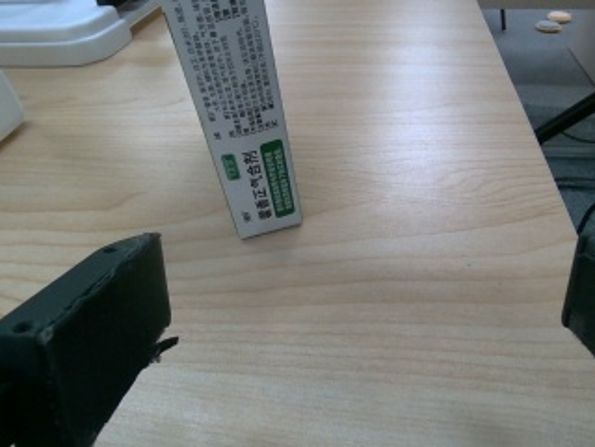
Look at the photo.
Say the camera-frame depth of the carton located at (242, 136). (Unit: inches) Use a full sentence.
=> The camera sees the carton located at (242, 136) at a depth of 5.6 inches.
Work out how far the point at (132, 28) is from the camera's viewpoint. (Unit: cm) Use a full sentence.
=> Looking through the camera, the point at (132, 28) is about 39.0 centimetres away.
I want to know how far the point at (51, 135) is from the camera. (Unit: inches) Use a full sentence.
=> The range from the camera to the point at (51, 135) is 10.0 inches.
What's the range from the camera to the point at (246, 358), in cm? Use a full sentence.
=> The distance from the camera to the point at (246, 358) is 13.4 centimetres.
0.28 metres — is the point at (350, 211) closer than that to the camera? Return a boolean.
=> true
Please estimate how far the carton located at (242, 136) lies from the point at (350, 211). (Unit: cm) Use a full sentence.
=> Measured point to point, the carton located at (242, 136) and the point at (350, 211) are 6.2 centimetres apart.
